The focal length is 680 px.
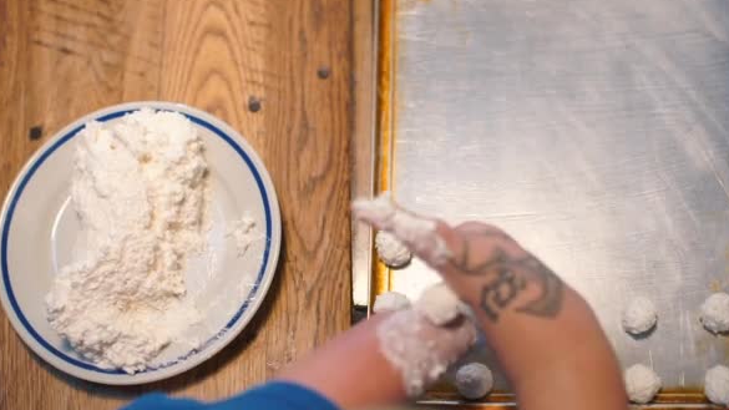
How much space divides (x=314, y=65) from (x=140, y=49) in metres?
0.20

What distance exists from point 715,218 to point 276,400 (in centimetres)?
52

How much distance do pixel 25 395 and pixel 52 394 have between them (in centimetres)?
3

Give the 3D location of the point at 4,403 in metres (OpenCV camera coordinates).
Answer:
(-0.37, 0.20, 0.70)

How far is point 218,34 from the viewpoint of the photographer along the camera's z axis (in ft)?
2.57

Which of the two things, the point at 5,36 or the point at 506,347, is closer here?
the point at 506,347

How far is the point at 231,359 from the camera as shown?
2.28 ft

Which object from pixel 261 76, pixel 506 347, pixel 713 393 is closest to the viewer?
pixel 506 347

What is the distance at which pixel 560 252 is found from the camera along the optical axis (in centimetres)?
71

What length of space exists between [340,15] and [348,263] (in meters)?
0.29

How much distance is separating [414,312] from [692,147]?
0.41 metres

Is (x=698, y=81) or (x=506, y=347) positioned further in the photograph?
(x=698, y=81)

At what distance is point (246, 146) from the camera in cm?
68

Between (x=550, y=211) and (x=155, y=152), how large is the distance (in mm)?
408

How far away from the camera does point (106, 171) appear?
2.15ft

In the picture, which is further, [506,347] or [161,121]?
[161,121]

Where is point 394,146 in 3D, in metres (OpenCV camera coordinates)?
(0.03, -0.06, 0.74)

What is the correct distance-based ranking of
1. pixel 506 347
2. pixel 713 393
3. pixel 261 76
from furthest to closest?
pixel 261 76, pixel 713 393, pixel 506 347

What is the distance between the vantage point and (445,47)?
76 centimetres

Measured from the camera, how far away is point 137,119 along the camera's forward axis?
2.23 ft

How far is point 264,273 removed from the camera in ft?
2.14

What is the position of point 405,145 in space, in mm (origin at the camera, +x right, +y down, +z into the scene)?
(44, -65, 739)

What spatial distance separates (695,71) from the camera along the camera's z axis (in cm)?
74
